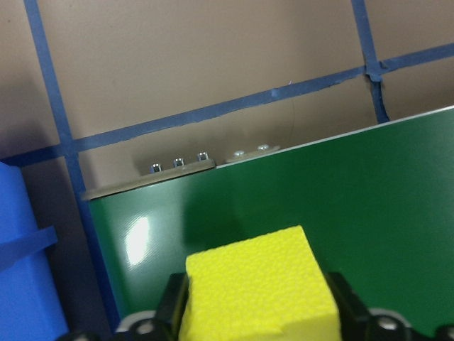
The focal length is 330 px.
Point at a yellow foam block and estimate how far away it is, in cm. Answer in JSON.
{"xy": [286, 305], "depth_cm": 12.7}
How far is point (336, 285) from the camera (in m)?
0.133
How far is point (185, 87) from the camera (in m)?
0.259
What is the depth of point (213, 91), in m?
0.262
